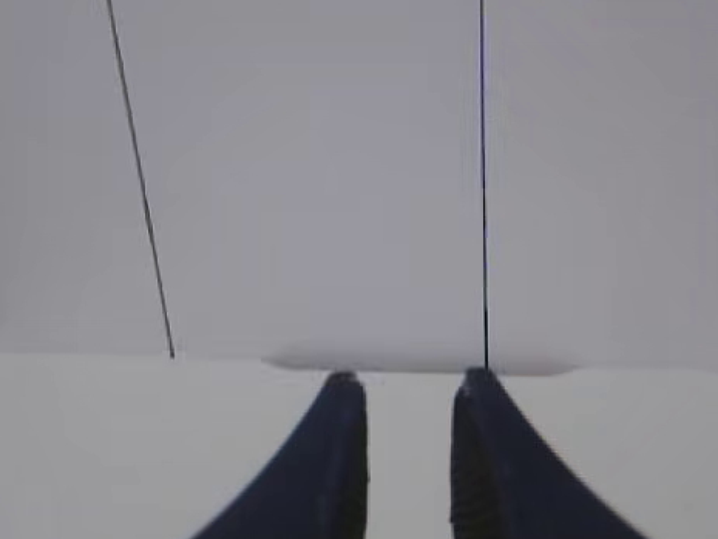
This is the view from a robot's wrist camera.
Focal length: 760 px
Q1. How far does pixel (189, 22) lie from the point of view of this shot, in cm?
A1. Approximately 78.7 centimetres

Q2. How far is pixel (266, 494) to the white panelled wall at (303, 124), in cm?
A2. Approximately 75.5 centimetres

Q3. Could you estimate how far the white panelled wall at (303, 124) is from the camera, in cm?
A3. Approximately 81.5 centimetres

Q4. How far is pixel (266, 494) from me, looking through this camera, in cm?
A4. Approximately 8.4 centimetres

